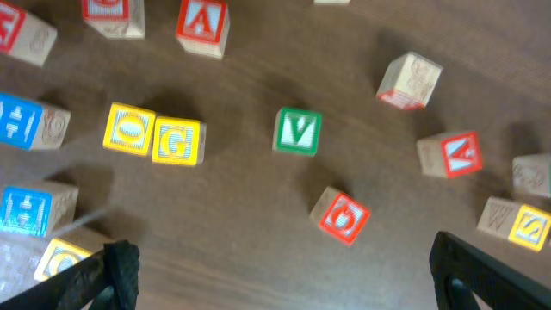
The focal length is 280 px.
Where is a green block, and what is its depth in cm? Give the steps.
Location: (297, 132)
Edge pixels: (275, 127), (319, 135)
Size in pixels = √((319 - 275)² + (135 - 127)²) = 45 px
Real size ≈ 3.2 cm
Depth = focal length · real size / size in pixels = 280 · 3.2 / 45 = 19.9 cm
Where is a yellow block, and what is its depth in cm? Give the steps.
Location: (129, 130)
Edge pixels: (124, 152), (134, 107)
Size in pixels = √((134 - 124)² + (152 - 107)²) = 46 px
Real size ≈ 3.3 cm
Depth = focal length · real size / size in pixels = 280 · 3.3 / 46 = 20.1 cm
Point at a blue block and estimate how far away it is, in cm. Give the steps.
Location: (26, 207)
Edge pixels: (21, 234), (28, 189)
Size in pixels = √((28 - 21)² + (234 - 189)²) = 46 px
Real size ≈ 3.1 cm
Depth = focal length · real size / size in pixels = 280 · 3.1 / 46 = 18.9 cm
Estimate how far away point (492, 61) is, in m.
0.25
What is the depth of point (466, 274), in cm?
7.4
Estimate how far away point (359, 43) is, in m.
0.24
